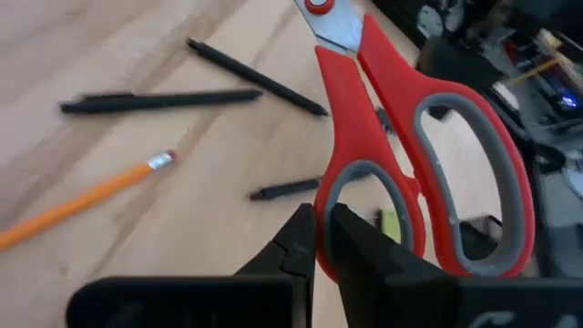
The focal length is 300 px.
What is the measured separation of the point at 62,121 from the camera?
0.18 meters

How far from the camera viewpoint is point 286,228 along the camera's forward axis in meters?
0.08

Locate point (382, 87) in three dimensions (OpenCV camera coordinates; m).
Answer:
(0.030, -0.026, 0.098)

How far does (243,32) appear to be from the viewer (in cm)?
28.6

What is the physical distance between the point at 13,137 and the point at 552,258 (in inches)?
24.17

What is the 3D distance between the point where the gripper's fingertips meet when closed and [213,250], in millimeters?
114

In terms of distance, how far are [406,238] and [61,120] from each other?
0.659 feet

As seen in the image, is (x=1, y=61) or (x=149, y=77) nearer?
(x=1, y=61)

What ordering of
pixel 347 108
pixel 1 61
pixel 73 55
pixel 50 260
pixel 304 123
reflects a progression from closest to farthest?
pixel 347 108 → pixel 50 260 → pixel 1 61 → pixel 73 55 → pixel 304 123

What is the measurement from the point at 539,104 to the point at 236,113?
4.66 meters

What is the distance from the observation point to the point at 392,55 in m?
0.10

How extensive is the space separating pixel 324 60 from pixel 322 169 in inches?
6.99

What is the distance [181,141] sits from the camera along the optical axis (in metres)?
0.21

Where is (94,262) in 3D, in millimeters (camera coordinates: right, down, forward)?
(-109, 53, 160)

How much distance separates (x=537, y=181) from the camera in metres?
0.52

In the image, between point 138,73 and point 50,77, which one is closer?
point 50,77

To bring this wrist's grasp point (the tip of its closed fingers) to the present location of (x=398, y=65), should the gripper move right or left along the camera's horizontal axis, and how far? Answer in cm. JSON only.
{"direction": "right", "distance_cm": 2.5}

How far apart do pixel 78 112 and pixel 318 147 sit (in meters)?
0.19

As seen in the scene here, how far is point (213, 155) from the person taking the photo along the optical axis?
0.22 m

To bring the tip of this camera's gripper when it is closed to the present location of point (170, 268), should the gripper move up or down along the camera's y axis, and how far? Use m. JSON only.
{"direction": "down", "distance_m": 0.044}

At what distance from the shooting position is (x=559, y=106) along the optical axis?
146.62 inches

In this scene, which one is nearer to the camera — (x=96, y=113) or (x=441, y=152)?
(x=96, y=113)

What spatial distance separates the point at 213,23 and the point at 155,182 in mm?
163

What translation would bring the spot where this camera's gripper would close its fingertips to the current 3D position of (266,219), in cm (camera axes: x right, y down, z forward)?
(-3.1, 2.2, 11.6)

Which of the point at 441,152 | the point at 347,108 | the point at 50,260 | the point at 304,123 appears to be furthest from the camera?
the point at 441,152

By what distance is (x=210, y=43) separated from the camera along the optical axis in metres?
0.26

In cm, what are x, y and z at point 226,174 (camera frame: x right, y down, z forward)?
(-5.0, 0.7, 22.1)
